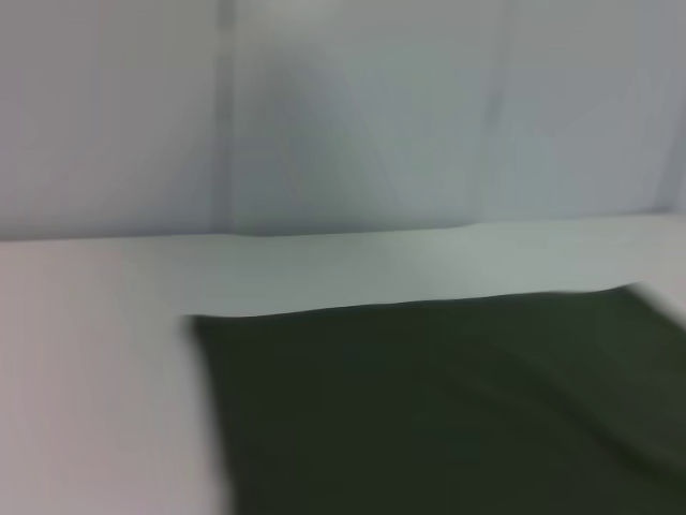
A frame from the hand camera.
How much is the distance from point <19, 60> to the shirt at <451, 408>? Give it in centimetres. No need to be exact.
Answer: about 62 centimeters
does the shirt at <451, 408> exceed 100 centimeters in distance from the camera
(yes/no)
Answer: no
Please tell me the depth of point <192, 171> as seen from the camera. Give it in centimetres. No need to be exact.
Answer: about 86 centimeters
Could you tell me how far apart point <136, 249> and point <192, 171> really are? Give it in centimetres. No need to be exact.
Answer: about 12 centimeters
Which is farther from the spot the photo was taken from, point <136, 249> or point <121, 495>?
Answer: point <136, 249>
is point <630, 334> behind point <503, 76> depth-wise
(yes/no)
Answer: no
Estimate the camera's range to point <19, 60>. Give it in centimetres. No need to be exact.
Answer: about 75 centimeters
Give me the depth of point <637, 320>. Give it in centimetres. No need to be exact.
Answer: about 69 centimeters
